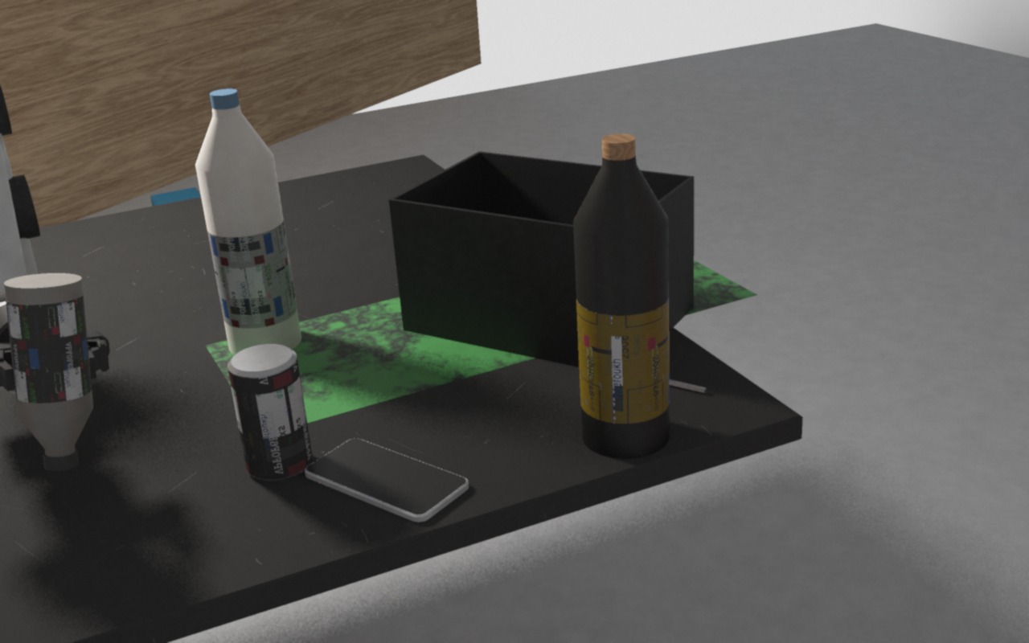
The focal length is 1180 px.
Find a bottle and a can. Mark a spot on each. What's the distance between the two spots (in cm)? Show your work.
Bottle: at (622, 309), depth ≈ 109.0 cm
Can: at (270, 411), depth ≈ 112.3 cm
Difference in the image plane ≈ 34.6 cm
Depth difference = 112.3 − 109.0 = 3.3 cm
Total distance = √(difference in the image plane² + depth difference²) = √(34.6² + 3.3²) = 34.8 cm
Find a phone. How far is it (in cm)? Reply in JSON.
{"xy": [387, 479], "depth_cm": 113.5}
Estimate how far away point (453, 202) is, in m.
1.497
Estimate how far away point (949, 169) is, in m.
4.615
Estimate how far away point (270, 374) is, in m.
1.109
